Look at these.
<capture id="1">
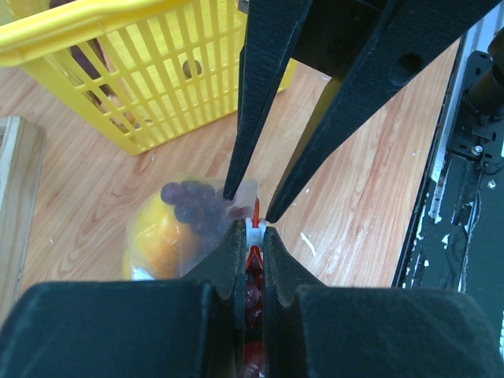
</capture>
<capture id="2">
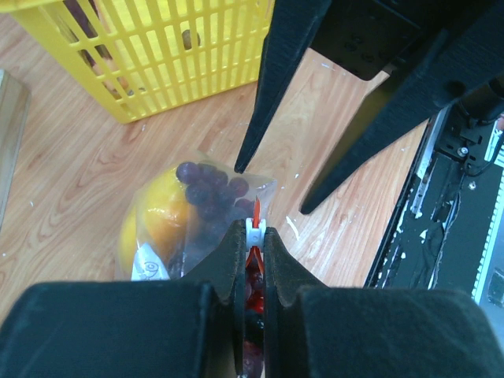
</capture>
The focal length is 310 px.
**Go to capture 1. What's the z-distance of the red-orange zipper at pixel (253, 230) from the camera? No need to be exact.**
0.13 m

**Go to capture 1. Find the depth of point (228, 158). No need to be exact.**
0.43 m

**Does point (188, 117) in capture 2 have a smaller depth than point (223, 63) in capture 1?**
no

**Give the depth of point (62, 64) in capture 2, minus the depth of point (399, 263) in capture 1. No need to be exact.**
-0.11 m

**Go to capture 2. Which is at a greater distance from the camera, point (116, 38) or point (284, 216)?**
point (284, 216)

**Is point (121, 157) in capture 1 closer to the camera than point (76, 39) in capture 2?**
no

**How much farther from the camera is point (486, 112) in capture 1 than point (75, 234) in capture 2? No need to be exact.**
0.07 m

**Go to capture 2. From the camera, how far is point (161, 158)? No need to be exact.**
0.41 m

